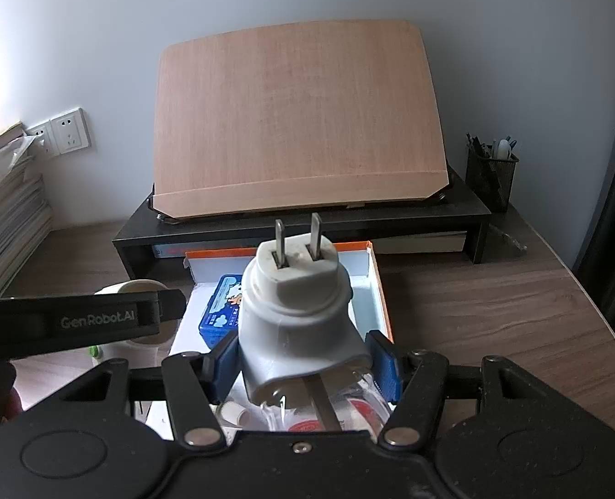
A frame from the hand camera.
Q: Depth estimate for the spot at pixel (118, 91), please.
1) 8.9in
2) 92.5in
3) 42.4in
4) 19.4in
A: 4
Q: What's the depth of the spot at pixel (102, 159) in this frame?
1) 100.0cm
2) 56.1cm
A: 2
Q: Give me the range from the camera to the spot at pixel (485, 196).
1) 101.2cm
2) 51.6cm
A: 2
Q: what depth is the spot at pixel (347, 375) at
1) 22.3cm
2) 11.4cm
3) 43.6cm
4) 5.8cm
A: 2
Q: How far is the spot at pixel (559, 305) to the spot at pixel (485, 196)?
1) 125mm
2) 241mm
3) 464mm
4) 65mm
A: 2
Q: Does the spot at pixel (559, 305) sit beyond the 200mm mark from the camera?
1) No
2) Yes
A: 2
